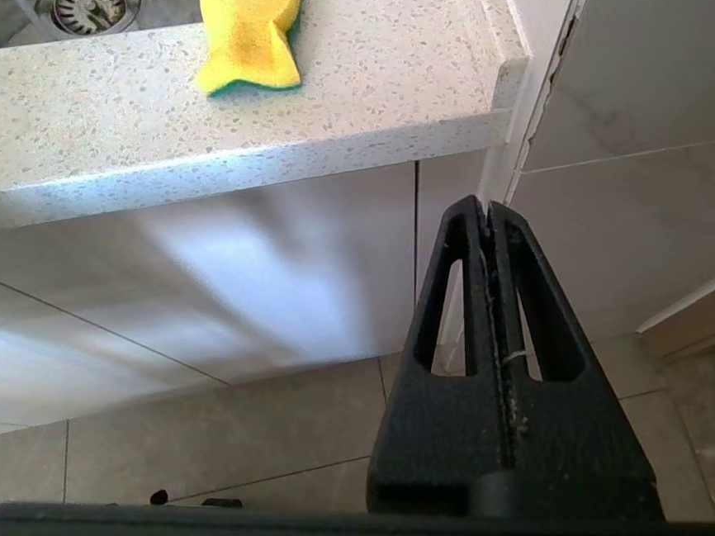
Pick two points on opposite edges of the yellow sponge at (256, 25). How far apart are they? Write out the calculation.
True size: about 5.1 cm
Endpoints: (204, 25), (290, 25)
Size in the image = 290 - 204 = 86 px
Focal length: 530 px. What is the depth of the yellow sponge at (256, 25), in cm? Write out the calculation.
Distance = focal length * true size / size in the image = 530 * 5.1 / 86 = 31.4 cm
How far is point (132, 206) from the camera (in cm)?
32.8
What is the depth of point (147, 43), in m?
0.334
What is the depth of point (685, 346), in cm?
104.6
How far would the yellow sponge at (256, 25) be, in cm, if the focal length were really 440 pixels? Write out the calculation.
Distance = focal length * true size / size in the image = 440 * 5.1 / 86 = 26.1 cm
